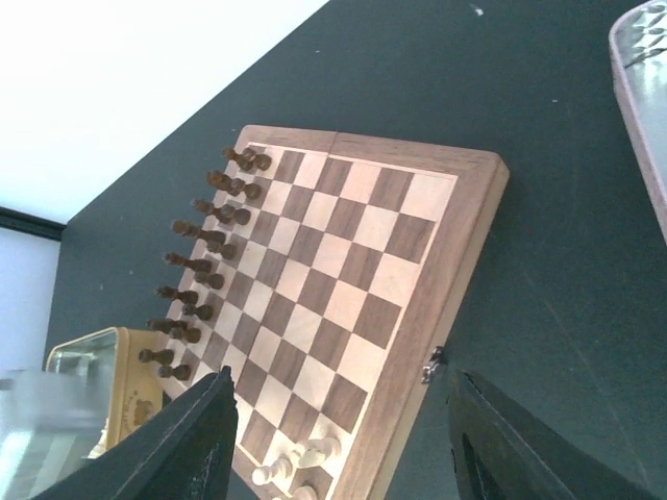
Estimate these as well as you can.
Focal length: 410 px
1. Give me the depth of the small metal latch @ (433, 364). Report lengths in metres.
0.261 metres
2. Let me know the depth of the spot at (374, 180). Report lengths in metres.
0.312 metres
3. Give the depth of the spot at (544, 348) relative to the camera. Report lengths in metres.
0.236 metres
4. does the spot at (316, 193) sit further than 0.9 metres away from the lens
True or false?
False
